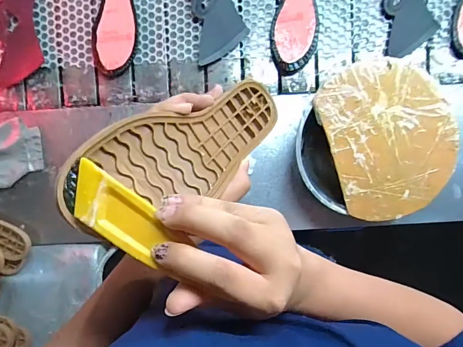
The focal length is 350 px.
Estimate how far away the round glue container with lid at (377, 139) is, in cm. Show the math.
Edge pixels: (366, 60), (413, 213)
Physical size ≈ 25.9 cm
Size in pixels = sqrt((413 - 366)^2 + (213 - 60)^2) = 160 px
Depth = focal length * physical size / size in pixels = 350 * 25.9 / 160 = 56.7 cm
